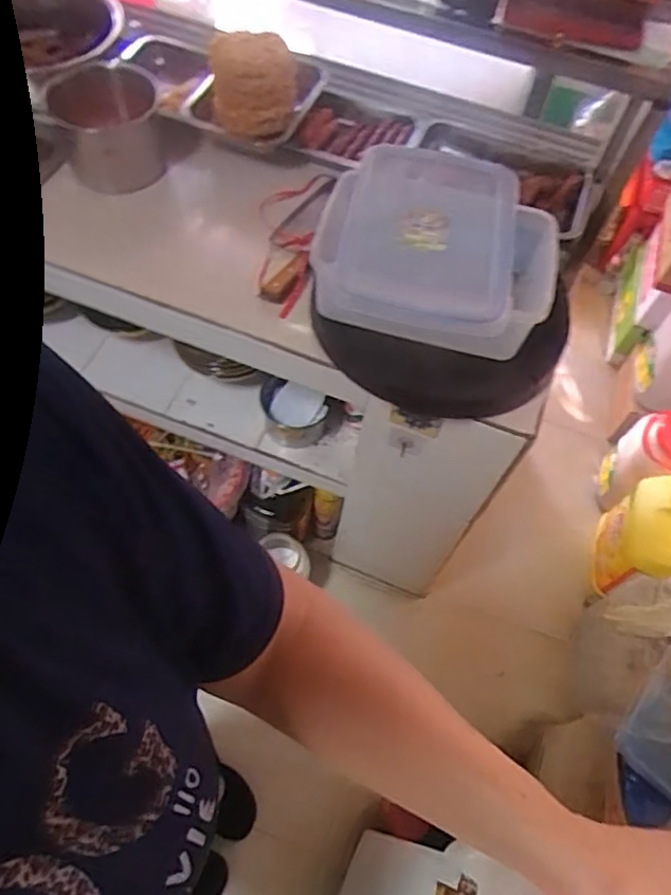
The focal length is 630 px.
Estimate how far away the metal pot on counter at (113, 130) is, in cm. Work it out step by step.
Endpoints: (105, 64), (105, 194)
Real span ~ 20.4 cm
Apparent span = 194 - 64 = 130 px
Depth = focal length * real span / apparent span = 630 * 20.4 / 130 = 98.9 cm
